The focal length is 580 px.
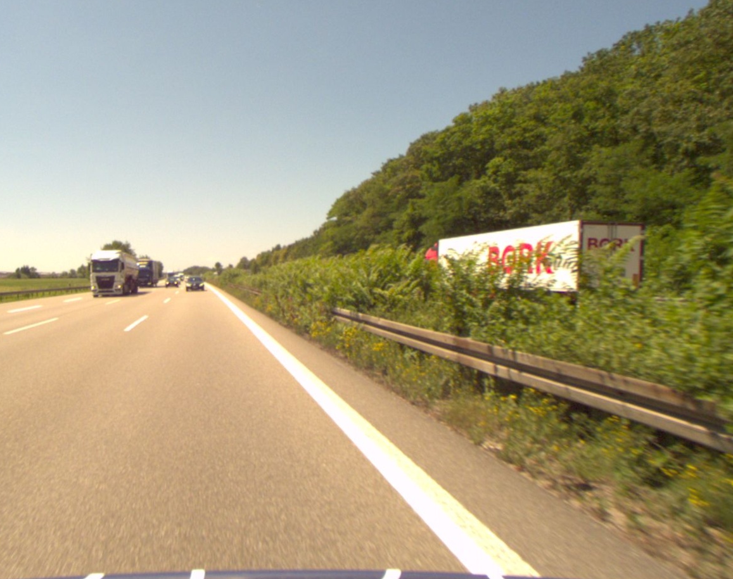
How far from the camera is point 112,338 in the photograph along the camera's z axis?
1407 centimetres

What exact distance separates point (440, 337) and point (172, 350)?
609cm

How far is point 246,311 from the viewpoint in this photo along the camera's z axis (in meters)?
23.6

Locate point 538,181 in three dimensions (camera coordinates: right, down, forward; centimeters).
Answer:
(1646, -1128, 6814)

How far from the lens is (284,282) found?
20264 mm

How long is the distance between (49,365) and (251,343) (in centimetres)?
469

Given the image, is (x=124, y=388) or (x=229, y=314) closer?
(x=124, y=388)

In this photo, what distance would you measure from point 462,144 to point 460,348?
234 ft

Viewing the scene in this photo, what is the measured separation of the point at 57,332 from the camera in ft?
50.5

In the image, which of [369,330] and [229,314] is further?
[229,314]

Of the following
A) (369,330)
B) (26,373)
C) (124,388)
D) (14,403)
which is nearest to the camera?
(14,403)

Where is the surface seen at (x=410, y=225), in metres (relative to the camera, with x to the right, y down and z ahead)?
(4.61, -8.67, 83.80)

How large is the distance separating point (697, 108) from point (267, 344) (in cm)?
4468

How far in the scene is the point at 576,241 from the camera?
26.9 meters

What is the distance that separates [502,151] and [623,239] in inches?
2326

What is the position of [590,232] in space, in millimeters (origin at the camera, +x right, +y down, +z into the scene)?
(8065, -2236, 26085)

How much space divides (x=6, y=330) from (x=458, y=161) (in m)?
68.0

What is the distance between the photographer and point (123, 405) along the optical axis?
269 inches

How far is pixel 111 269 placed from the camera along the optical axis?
42.6 metres

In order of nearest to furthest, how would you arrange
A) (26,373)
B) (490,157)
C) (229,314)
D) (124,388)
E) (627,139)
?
(124,388), (26,373), (229,314), (627,139), (490,157)

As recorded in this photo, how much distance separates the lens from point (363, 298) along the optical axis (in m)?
11.4

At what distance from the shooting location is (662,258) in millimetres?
25056

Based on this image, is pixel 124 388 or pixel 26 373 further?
pixel 26 373
